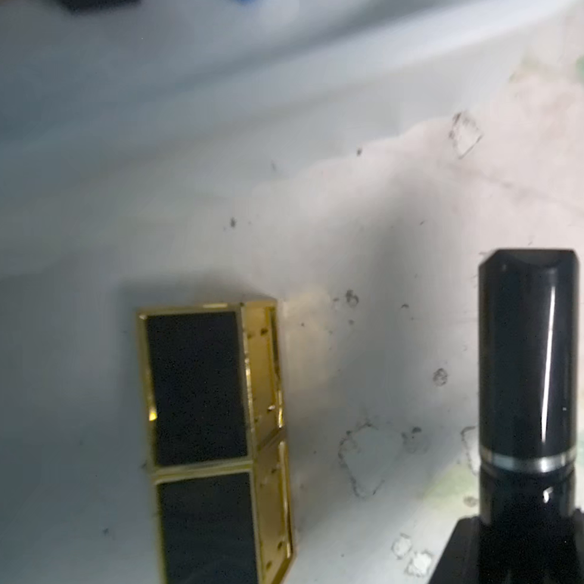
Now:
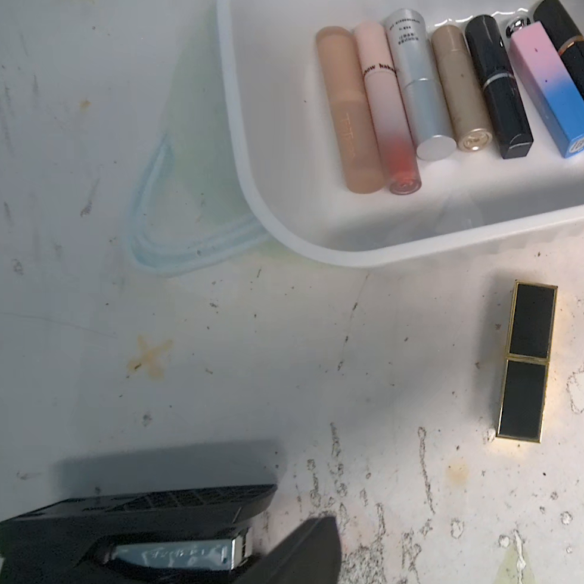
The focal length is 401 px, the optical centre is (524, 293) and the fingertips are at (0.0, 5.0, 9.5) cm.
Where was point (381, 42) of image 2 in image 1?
out of view
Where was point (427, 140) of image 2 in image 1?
out of view
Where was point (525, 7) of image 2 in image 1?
out of view
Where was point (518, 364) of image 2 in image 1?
[181, 486]
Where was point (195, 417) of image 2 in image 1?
out of view
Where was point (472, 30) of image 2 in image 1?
out of view
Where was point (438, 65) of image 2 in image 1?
out of view
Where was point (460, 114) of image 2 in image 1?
out of view
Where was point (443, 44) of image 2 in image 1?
out of view
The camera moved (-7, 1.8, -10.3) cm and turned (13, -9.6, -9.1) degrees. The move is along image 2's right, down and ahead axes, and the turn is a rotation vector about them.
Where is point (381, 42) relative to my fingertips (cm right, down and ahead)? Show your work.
In image 1: out of view, so can't triangulate
Depth ≈ 22.5 cm
Right of the camera ≈ -8.0 cm
Down from the camera ≈ -13.3 cm
Offset = (right, down, depth) − fingertips = (-8.0, -13.3, 22.5) − (0.0, 5.0, 9.5) = (-8.0, -18.3, 13.0) cm
Is that point where the fingertips would close? no
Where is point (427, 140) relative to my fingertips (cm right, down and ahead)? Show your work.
In image 1: out of view, so can't triangulate
Depth ≈ 21.6 cm
Right of the camera ≈ -5.3 cm
Down from the camera ≈ -7.7 cm
Offset = (right, down, depth) − fingertips = (-5.3, -7.7, 21.6) − (0.0, 5.0, 9.5) = (-5.3, -12.7, 12.1) cm
Is that point where the fingertips would close? no
